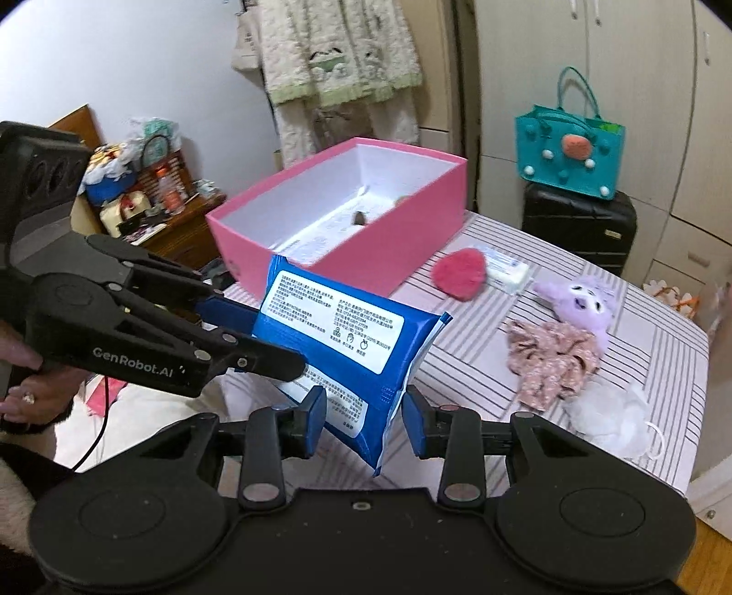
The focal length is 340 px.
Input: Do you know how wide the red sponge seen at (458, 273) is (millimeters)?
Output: Around 55 millimeters.
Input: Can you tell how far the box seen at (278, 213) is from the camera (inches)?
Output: Around 17.9 inches.
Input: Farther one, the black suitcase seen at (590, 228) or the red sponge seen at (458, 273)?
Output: The black suitcase.
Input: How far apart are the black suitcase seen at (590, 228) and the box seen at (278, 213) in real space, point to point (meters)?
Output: Around 0.792 meters.
